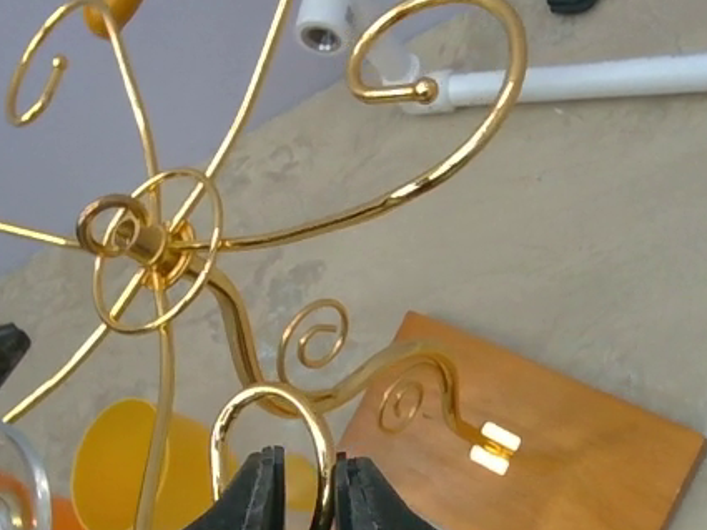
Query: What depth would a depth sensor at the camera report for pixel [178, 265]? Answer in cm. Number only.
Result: 23.0
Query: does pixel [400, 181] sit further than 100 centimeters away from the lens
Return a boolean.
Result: false
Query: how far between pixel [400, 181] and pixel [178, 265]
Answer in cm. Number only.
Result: 39.1
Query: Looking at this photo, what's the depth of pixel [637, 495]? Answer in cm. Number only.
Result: 40.2
